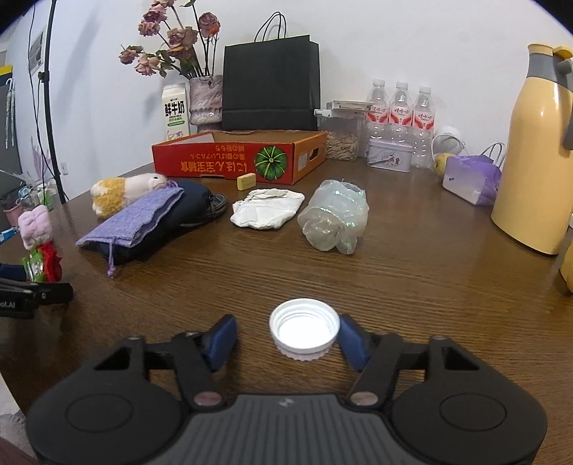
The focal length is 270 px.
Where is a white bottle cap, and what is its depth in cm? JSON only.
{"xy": [305, 327], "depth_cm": 14.4}
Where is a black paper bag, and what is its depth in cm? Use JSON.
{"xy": [271, 79], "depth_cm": 55.9}
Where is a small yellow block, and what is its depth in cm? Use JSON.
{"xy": [245, 181], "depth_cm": 40.3}
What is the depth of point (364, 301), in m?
0.192
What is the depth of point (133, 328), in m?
0.164
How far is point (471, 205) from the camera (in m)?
0.387
